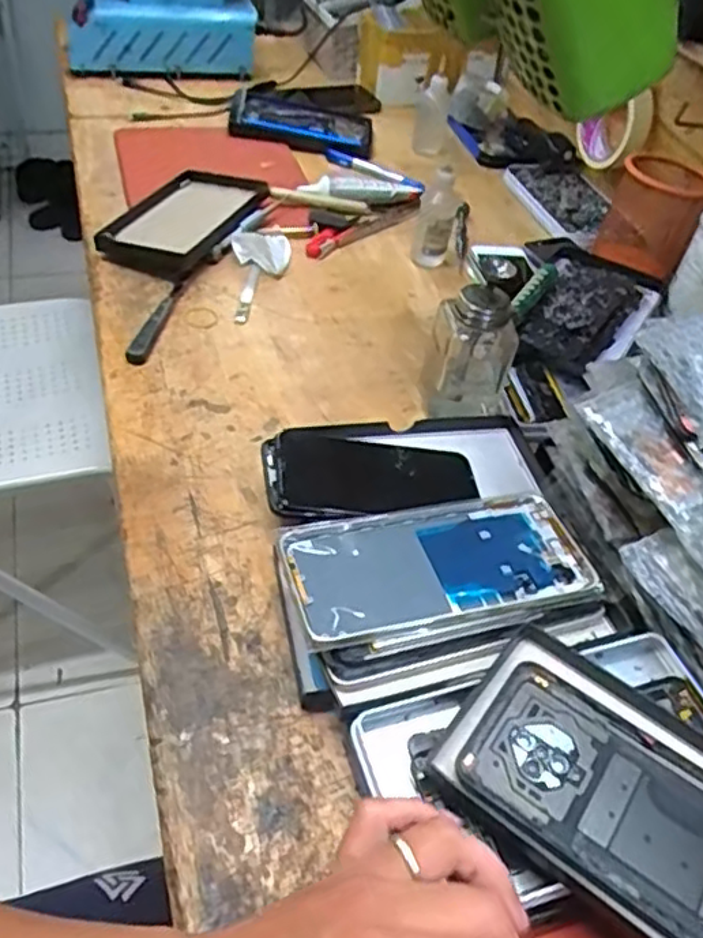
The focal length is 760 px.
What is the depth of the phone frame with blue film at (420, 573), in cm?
43.1
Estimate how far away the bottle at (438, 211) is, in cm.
72.6
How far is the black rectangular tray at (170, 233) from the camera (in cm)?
74.6
